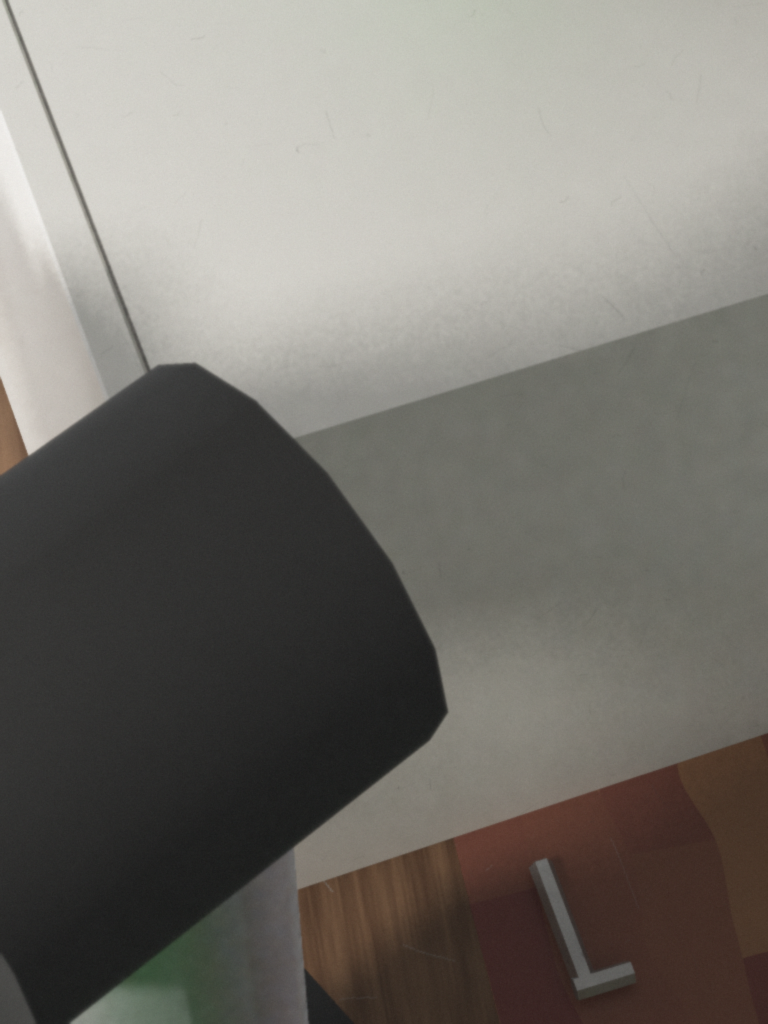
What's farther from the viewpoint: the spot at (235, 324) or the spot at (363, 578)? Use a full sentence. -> Of the two, the spot at (235, 324) and the spot at (363, 578), the farther is the spot at (235, 324).
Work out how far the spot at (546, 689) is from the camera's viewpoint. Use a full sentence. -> From the viewpoint of this photo, the spot at (546, 689) is 40.8 inches away.
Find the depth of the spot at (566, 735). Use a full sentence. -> As far as I can tell, the spot at (566, 735) is 42.3 inches from the camera.
